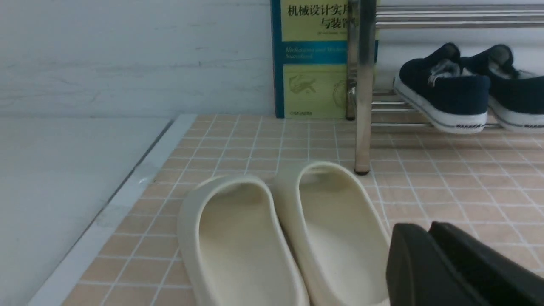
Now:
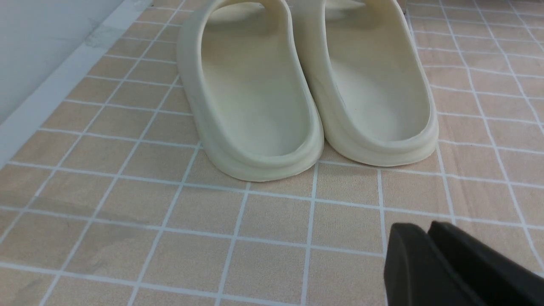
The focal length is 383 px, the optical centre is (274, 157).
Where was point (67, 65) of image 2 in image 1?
[80, 246]
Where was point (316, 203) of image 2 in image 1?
out of view
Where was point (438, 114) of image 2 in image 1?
hidden
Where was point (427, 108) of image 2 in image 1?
hidden
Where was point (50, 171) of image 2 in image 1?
out of view
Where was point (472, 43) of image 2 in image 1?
[429, 194]
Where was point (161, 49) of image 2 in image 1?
[163, 223]
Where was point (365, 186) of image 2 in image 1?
out of view
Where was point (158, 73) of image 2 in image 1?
[161, 247]
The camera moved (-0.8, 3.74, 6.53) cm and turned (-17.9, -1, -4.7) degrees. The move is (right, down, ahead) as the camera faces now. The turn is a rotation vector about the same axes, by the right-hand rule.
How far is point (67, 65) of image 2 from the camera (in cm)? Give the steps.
Match in image 1: (80, 246)
Lens distortion: small
With the camera's turn undone = (80, 246) rotated by (17.9, 1, 4.7) degrees = (90, 109)
Disparity in y = 109 - 65 = 44 px
Pixels from centre = 109 - 157 = -48 px
Depth = (focal length * move down - pixels from centre * move ahead) / disparity = (383 * 3.74 - (-48) * 6.53) / 44 = (1432.42 - (-313.44)) / 44 = 1745.86 / 44 = 39.7 cm
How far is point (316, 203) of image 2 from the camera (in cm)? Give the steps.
Match in image 1: out of view, so can't triangulate
Estimated depth ~ 27.5 cm
